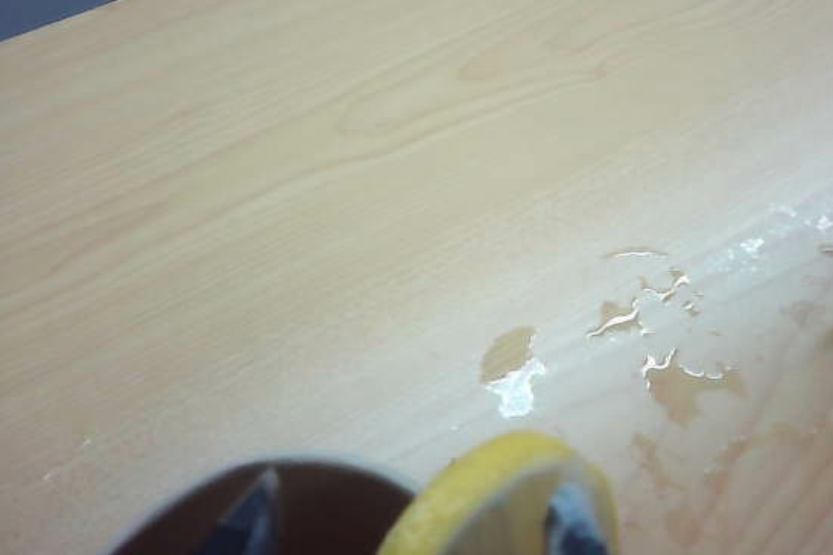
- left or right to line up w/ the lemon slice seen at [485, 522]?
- The lemon slice seen at [485, 522]? right.
